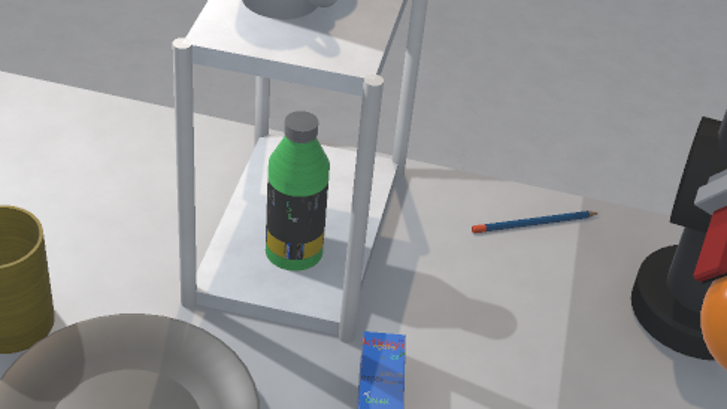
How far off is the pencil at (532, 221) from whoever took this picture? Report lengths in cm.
122.9
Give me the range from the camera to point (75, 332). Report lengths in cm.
104.6
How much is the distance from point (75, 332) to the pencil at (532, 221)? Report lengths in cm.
47.8
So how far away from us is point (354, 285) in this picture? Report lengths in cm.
104.2
